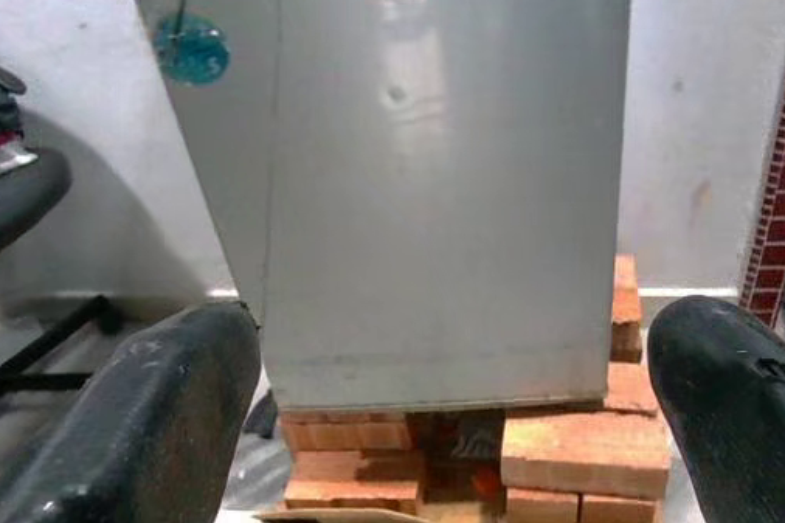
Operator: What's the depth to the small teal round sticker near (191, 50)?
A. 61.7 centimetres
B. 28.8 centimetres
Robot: A. 61.7 centimetres
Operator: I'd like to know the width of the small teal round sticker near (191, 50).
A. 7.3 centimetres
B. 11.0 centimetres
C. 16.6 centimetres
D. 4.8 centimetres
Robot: A. 7.3 centimetres
